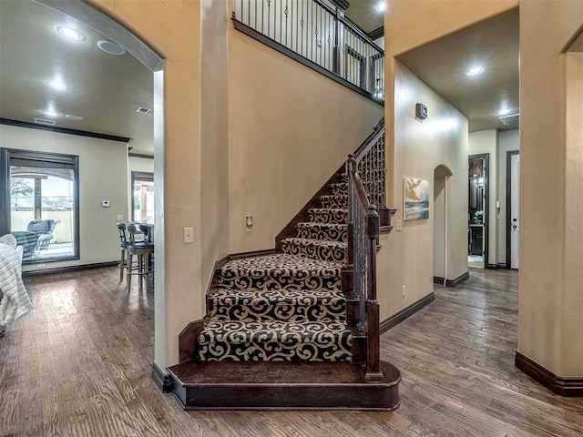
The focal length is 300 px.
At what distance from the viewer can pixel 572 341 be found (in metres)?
2.21

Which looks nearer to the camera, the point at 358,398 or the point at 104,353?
the point at 358,398

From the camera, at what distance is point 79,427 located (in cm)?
192

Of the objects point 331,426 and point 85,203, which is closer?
point 331,426

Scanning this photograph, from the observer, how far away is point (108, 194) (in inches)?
274

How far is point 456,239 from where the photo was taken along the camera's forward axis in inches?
208

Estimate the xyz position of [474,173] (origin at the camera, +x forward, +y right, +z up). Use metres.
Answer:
(8.11, 5.02, 1.24)

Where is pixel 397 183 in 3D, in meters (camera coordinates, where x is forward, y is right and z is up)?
(3.51, 1.26, 0.42)

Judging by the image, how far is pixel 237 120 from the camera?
3.65 metres

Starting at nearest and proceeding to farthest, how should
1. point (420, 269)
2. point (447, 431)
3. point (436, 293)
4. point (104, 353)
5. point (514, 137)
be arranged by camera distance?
point (447, 431), point (104, 353), point (420, 269), point (436, 293), point (514, 137)

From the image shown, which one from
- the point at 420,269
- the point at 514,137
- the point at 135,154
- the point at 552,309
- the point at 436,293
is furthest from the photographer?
the point at 135,154

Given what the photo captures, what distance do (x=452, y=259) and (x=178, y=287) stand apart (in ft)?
15.4

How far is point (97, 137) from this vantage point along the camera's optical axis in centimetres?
676

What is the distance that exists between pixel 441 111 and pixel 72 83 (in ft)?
17.9

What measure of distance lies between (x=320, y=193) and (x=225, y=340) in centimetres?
288

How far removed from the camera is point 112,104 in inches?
197

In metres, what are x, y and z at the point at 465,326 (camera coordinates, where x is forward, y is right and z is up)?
(3.50, 2.07, -1.28)

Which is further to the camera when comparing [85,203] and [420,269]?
[85,203]

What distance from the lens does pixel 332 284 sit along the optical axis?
118 inches

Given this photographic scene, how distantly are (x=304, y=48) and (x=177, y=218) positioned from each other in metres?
4.63

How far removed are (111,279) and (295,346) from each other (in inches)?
191

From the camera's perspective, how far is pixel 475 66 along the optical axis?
3520 mm

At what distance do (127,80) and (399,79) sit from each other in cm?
364
